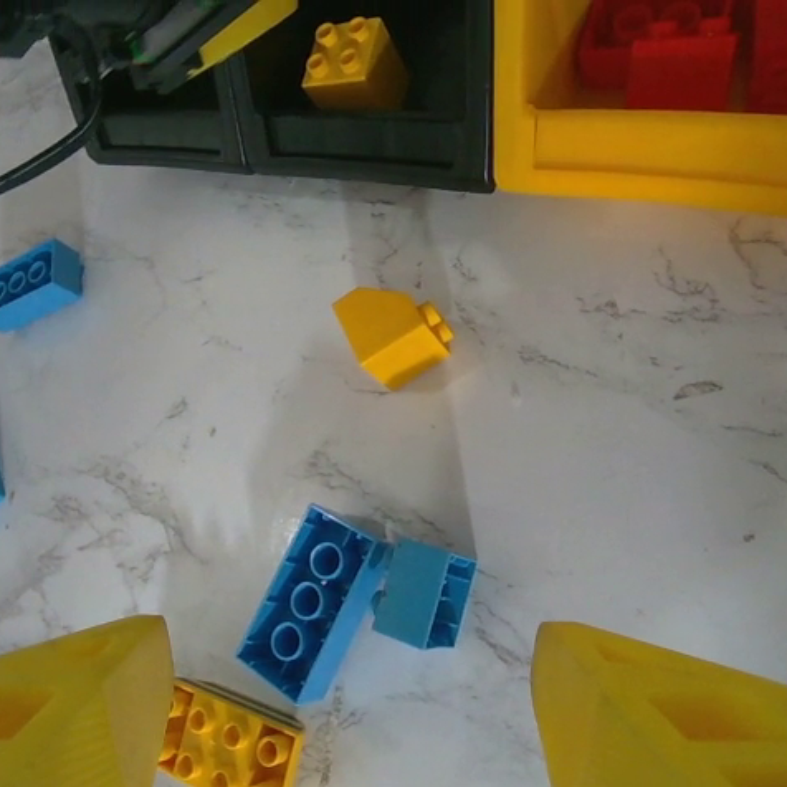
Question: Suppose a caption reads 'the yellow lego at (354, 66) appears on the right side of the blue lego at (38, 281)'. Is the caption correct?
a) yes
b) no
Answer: a

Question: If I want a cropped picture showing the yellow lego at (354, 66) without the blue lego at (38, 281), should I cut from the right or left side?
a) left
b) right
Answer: a

